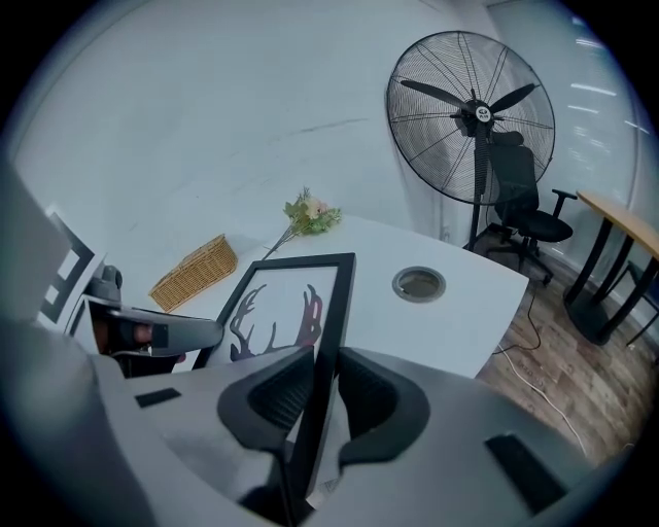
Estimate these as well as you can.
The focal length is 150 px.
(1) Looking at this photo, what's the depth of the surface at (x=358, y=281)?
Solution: 220 millimetres
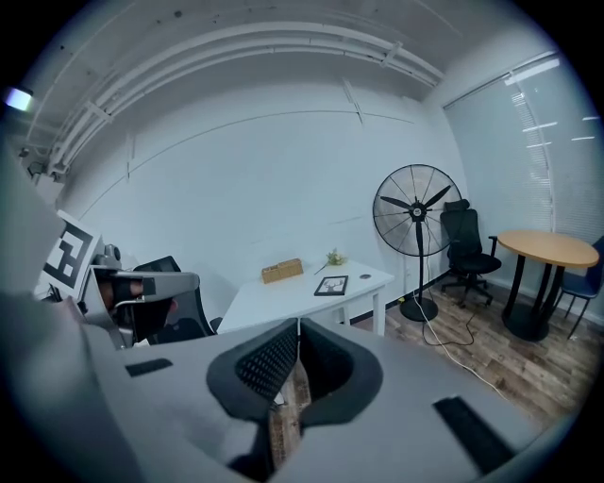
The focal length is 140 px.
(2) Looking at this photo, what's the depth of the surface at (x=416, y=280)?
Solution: 1381 millimetres
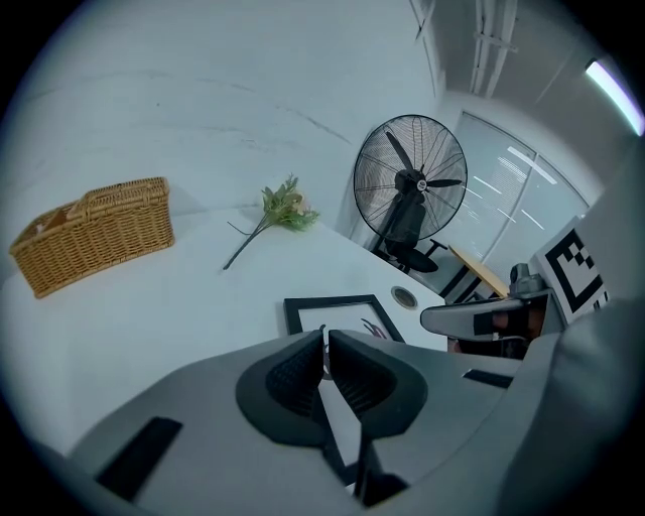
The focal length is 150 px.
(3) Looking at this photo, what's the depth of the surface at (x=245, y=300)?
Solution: 180 millimetres
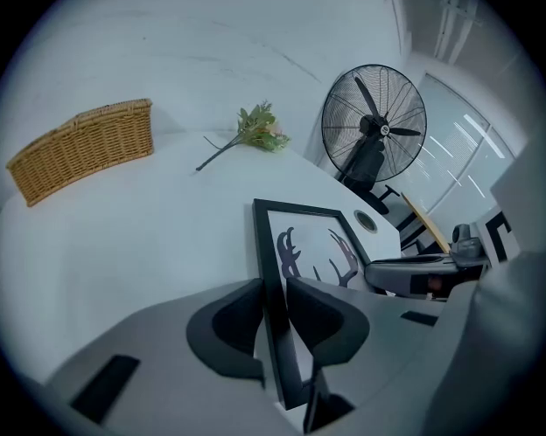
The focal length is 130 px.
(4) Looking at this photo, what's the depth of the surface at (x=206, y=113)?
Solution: 293 millimetres
